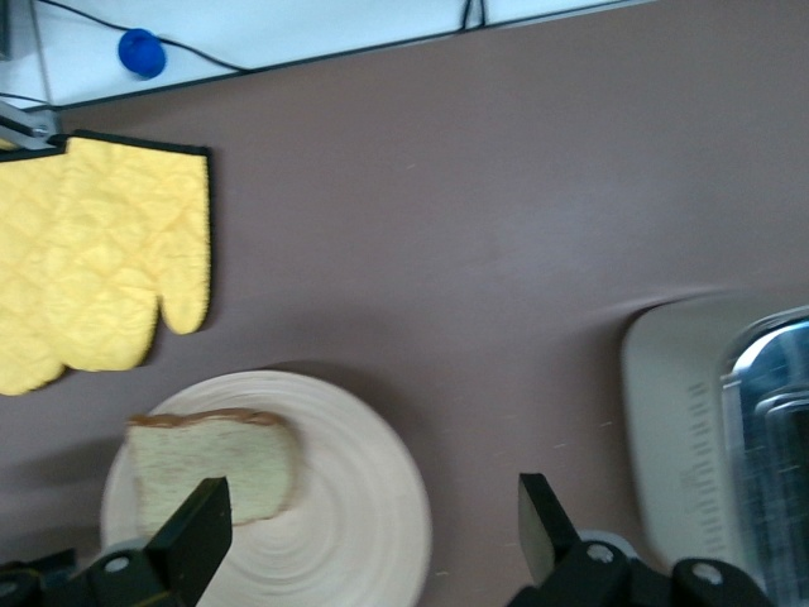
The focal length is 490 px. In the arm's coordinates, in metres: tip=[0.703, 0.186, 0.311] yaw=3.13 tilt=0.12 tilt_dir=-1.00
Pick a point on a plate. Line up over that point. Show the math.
Plate: pixel (349, 544)
Where the gripper would land: (415, 360)
Error right in the image ≈ -0.064 m
Error up in the image ≈ -0.176 m
Image right, in the arm's axes = (cos(yaw), sin(yaw)) = (cos(3.13), sin(3.13)) = (-1.000, 0.012)
Image up, in the arm's axes = (-sin(yaw), cos(yaw)) = (-0.012, -1.000)
Move = error right * image right + error up * image up = -0.064 * (-1.000, 0.012) + (-0.176) * (-0.012, -1.000) = (0.066, 0.175) m
Goal = tip + move = (0.703, 0.186) + (0.066, 0.175) = (0.769, 0.361) m
Length of the move = sqrt(0.066^2 + 0.175^2) = 0.187 m
Lined up before the move (within 0.02 m)? 0.187 >= 0.02, so no
